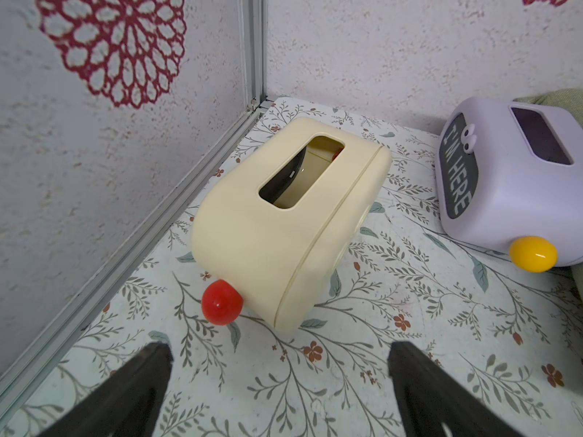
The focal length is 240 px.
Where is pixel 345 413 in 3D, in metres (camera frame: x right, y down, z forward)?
(0.041, 0.139, 0.187)

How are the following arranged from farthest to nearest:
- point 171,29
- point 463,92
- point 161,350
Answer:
1. point 463,92
2. point 171,29
3. point 161,350

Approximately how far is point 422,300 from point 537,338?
103mm

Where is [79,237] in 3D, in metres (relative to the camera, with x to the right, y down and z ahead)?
(-0.233, 0.019, 0.262)

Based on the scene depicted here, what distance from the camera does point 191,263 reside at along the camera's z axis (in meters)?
0.249

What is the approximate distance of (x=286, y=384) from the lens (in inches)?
7.68

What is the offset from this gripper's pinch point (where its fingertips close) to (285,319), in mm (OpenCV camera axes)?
(-2, 13, 68)

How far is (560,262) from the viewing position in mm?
233

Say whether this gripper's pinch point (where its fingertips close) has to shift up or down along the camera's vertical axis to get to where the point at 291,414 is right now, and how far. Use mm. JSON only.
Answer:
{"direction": "down", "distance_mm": 88}

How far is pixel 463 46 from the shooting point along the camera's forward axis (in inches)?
14.28

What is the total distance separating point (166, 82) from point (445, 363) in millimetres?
415

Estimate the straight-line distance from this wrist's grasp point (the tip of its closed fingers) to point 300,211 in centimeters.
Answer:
9.0

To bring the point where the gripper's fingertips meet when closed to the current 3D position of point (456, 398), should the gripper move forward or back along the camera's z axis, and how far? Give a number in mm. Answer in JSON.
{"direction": "back", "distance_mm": 34}

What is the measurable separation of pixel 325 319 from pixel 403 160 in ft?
0.885

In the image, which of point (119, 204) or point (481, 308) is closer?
point (481, 308)

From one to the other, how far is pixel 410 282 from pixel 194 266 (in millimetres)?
222

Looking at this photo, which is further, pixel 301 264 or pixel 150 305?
pixel 150 305

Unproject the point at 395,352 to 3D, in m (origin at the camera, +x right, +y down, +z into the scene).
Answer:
(0.037, 0.045, 0.090)

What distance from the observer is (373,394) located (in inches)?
7.71

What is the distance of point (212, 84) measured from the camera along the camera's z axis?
388mm

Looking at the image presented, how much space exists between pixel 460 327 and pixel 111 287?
0.337 metres

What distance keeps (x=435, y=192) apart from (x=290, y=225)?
0.886ft

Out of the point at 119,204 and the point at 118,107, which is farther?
the point at 119,204

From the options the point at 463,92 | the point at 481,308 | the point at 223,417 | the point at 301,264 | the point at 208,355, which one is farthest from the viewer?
the point at 463,92

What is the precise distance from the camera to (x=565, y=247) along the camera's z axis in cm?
22.1

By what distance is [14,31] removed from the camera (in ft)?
0.560

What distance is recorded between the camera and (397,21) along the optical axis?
14.55 inches
